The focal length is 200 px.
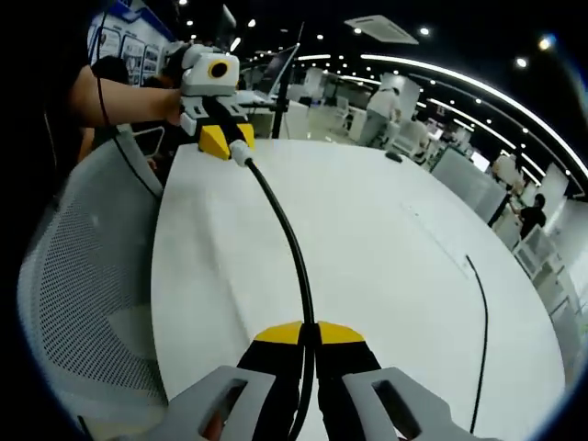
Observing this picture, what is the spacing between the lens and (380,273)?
0.297 m

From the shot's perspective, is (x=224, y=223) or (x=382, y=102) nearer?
(x=224, y=223)

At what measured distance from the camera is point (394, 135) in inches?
119.58

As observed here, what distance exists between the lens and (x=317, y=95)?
4.858 m

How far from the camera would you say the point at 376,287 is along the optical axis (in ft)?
0.899

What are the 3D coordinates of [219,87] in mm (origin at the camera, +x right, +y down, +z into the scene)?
(-115, -196, 202)

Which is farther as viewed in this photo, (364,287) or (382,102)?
(382,102)

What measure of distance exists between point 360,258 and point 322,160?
41.1 centimetres

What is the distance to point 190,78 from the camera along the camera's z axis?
16.3cm

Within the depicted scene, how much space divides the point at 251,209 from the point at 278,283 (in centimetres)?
16.3

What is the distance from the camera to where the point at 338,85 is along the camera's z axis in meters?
4.758

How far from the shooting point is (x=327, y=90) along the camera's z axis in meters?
4.890

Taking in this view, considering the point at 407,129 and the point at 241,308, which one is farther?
the point at 407,129

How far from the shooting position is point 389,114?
2888mm

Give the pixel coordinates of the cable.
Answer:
[287,231]

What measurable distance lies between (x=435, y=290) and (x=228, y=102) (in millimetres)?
464

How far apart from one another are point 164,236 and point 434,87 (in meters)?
6.451

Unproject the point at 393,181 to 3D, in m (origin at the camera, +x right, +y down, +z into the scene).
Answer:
(0.333, -0.167, 0.634)
